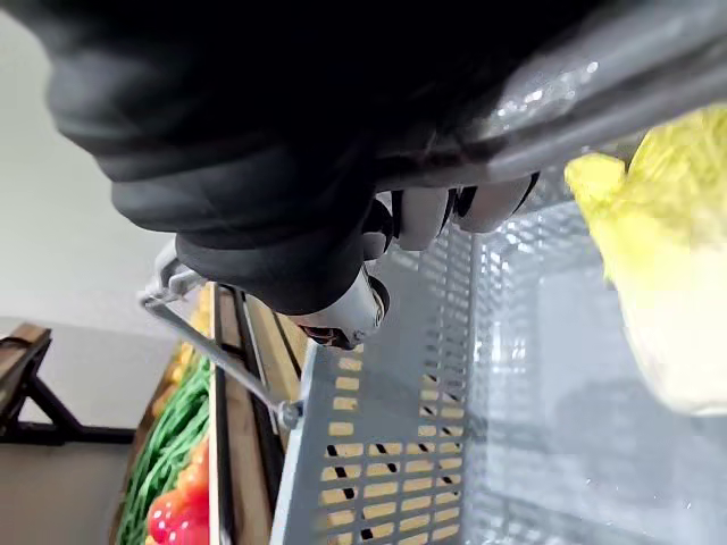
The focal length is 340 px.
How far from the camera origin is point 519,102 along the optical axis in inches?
2.25

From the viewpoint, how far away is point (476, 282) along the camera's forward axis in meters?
0.347

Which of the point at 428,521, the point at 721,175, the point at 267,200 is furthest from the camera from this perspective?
the point at 428,521

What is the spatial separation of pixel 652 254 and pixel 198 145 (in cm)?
22.1

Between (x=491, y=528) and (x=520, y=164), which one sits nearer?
(x=520, y=164)

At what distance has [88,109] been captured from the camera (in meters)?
0.052

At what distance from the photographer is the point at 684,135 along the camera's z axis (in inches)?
6.87

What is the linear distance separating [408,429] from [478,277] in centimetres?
16.6

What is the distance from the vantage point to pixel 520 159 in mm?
64

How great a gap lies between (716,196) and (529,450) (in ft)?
0.701

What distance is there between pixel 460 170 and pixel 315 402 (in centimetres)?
18.4

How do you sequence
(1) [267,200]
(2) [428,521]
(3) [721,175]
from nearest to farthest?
(1) [267,200] → (3) [721,175] → (2) [428,521]

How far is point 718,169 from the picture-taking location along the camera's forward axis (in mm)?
159

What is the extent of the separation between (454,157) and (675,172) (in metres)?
0.186

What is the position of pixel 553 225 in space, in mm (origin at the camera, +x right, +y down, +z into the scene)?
(179, -54, 306)

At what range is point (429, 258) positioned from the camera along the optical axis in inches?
12.23

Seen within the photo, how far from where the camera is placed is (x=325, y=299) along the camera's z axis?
0.086 meters

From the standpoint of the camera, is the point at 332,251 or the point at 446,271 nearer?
the point at 332,251

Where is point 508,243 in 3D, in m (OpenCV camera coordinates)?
(0.152, -0.041, 0.337)

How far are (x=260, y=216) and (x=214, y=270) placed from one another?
2.2 centimetres

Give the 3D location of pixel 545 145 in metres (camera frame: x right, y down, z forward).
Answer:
(0.034, -0.024, 0.060)

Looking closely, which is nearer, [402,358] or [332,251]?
[332,251]

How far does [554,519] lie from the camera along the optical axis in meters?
0.250
